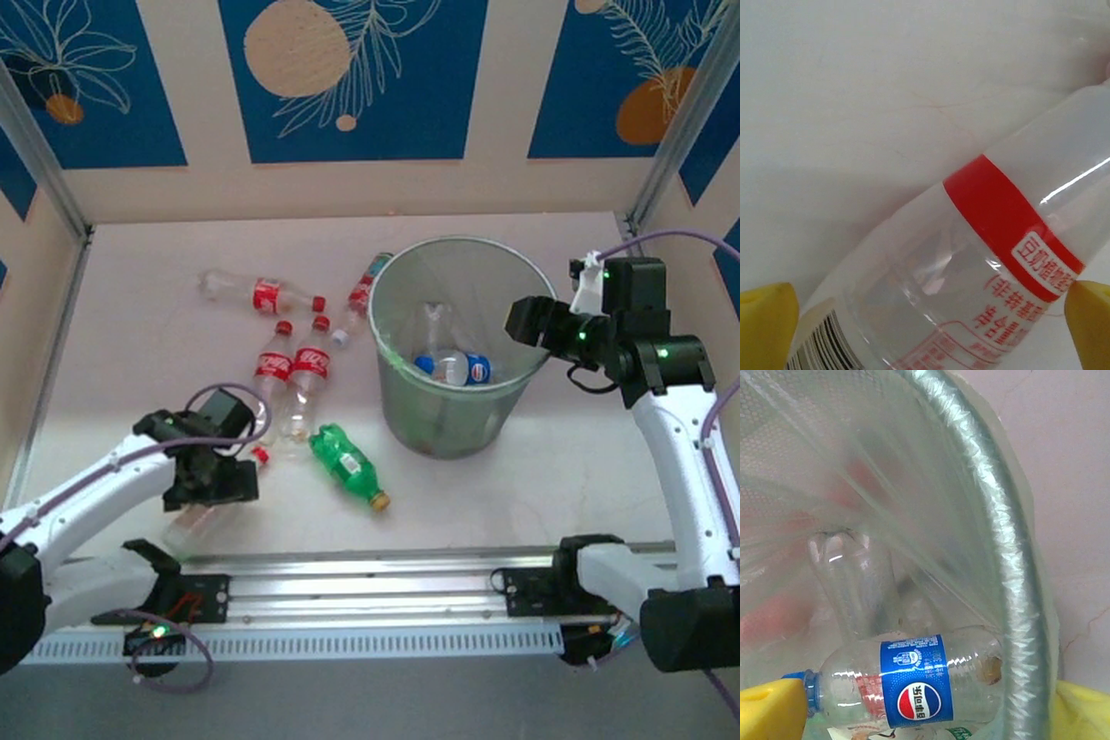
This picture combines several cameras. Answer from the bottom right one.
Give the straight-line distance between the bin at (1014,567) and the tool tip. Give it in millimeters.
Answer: 49 mm
